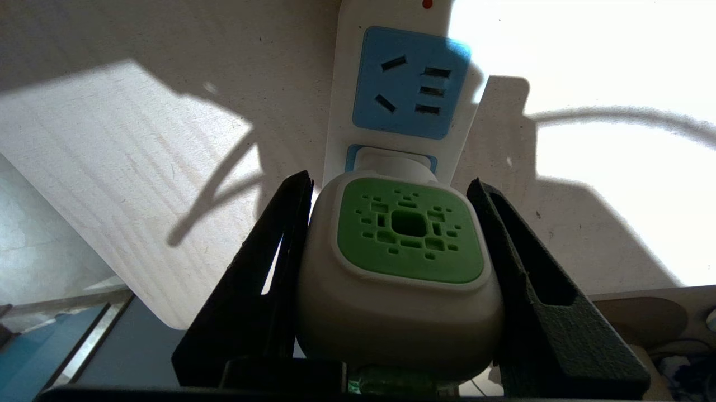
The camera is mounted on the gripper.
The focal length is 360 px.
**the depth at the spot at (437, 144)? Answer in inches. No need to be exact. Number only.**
5

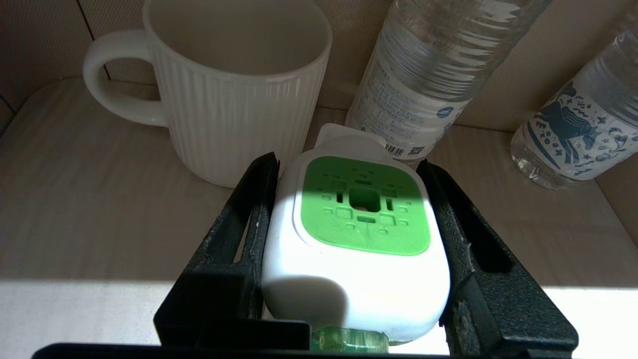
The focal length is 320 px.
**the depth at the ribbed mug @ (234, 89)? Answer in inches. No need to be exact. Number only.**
6

